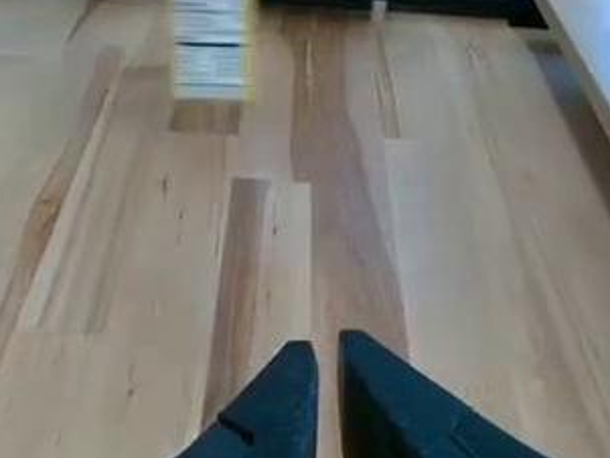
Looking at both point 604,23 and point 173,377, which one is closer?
point 173,377

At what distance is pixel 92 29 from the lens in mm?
482

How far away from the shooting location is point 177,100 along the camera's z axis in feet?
1.392

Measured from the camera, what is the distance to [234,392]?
274 millimetres

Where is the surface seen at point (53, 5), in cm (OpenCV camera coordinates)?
(-19.6, -17.4, 50.3)

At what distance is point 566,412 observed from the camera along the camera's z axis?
0.284 metres

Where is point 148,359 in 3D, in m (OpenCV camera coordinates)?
(-0.068, 0.057, 0.281)

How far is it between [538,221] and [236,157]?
17.4 cm

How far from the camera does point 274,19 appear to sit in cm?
51.5

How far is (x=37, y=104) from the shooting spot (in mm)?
409

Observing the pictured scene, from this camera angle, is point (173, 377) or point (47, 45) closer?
point (173, 377)

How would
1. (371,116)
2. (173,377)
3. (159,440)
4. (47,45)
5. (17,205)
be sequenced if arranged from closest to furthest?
(159,440), (173,377), (17,205), (371,116), (47,45)

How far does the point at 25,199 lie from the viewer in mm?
345

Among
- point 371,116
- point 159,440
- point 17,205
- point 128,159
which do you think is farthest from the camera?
point 371,116

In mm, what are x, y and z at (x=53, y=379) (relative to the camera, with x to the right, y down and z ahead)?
(-106, 63, 269)

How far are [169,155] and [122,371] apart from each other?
15.1cm

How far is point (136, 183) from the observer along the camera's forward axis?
363 millimetres

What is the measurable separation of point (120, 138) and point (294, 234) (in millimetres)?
128

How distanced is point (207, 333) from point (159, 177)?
0.369 feet

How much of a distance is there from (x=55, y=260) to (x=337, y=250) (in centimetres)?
14.1

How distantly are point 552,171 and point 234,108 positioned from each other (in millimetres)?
200

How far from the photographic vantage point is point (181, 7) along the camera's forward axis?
0.339 meters
